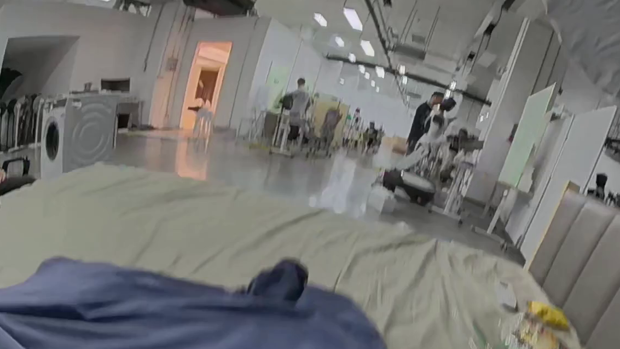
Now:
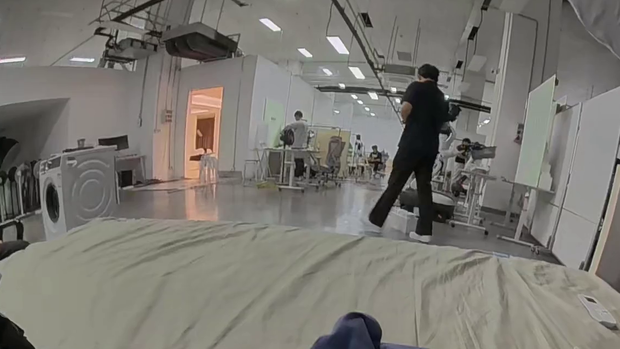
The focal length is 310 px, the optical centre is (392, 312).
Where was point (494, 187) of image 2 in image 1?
[478, 180]
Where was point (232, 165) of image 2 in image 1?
[228, 121]
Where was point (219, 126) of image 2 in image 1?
[221, 81]
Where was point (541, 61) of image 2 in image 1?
[549, 68]
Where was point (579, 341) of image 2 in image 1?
[470, 310]
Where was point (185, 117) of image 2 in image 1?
[190, 67]
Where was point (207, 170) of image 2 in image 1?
[202, 123]
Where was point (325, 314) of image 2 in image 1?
[275, 260]
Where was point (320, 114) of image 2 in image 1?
[324, 83]
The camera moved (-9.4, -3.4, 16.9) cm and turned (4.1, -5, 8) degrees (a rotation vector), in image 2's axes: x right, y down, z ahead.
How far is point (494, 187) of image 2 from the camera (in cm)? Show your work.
Match in image 1: (478, 180)
Lens distortion: too large to triangulate
Depth: about 489.0 cm
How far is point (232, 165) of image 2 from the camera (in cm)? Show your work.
Match in image 1: (228, 121)
Lens distortion: too large to triangulate
Depth: about 590.7 cm
